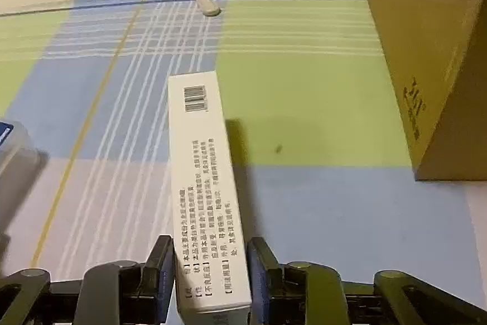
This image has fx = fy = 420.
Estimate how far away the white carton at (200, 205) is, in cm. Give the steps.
True size ~ 2.2 cm
Edge pixels: (172, 209), (238, 202)
Size in the image = sqrt((238 - 172)**2 + (209 - 202)**2) = 66 px
Distance from the camera = focal length * true size / size in the image = 420 * 2.2 / 66 = 14.0 cm
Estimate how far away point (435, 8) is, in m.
0.16
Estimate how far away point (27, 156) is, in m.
0.23
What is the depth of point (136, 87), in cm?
27.2
